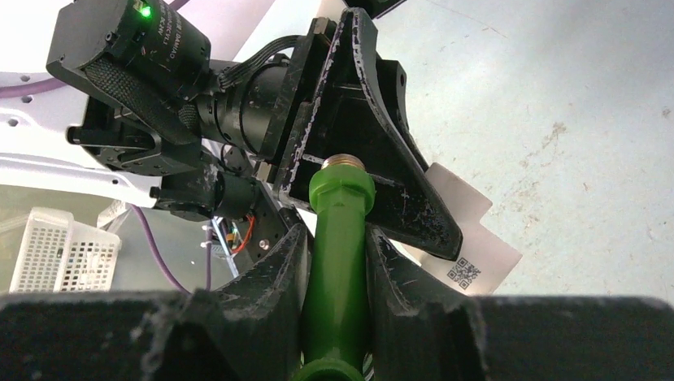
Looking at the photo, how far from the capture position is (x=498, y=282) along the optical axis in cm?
14.0

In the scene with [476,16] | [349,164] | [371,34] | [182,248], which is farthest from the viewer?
[182,248]

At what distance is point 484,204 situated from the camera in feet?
0.507

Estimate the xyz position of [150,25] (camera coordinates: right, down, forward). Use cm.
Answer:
(-9.0, -7.9, 16.6)

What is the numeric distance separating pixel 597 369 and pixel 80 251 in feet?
2.707

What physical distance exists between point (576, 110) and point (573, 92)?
18 millimetres

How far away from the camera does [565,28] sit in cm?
32.4

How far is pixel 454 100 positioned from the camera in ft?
1.227

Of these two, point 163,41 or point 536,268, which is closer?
point 163,41

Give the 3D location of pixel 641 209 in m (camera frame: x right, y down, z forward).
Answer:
(0.234, 0.014, 0.265)

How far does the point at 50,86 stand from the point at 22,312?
0.947 feet

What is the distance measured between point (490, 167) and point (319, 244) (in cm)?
26.4

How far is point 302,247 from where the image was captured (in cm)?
11.7

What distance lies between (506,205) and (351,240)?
247 mm

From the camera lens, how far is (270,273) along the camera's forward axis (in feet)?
0.306

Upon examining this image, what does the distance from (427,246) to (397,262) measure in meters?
0.053

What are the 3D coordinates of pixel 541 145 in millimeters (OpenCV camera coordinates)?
(186, -41, 315)

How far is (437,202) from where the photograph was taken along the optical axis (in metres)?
0.150

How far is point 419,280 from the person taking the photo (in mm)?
86

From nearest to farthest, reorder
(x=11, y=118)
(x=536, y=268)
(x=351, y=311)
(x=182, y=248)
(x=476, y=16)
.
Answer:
(x=351, y=311) → (x=11, y=118) → (x=536, y=268) → (x=476, y=16) → (x=182, y=248)

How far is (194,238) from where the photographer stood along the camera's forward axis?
59.3cm

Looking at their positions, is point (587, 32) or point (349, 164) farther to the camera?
point (587, 32)

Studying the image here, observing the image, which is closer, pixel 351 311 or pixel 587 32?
pixel 351 311
